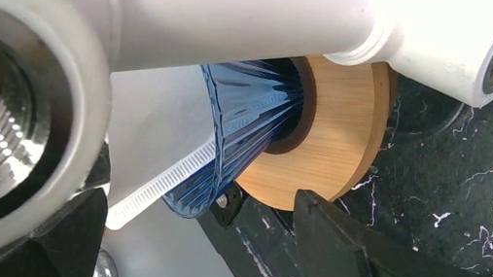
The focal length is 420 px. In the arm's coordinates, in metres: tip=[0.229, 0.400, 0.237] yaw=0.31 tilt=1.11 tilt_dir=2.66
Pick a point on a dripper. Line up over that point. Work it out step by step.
Dripper: at (248, 119)
Spot straight below the gripper: (333, 167)
Gap right in the image ≈ -0.009 m
Gap up in the image ≈ 0.025 m
Image right, in the arm's axes = (cos(yaw), sin(yaw)) = (cos(0.31), sin(0.31)) = (0.952, 0.305)
Image up, in the arm's axes = (-sin(yaw), cos(yaw)) = (-0.305, 0.952)
Move = gap right × image right + gap up × image up = -0.009 × (0.952, 0.305) + 0.025 × (-0.305, 0.952) = (-0.016, 0.021) m
Goal = tip + move = (0.229, 0.400) + (-0.016, 0.021) = (0.213, 0.421) m
Distance to move = √((-0.016)² + 0.021²) = 0.026 m
Already lined up (within 0.02 m)? 0.026 ≥ 0.02, so no
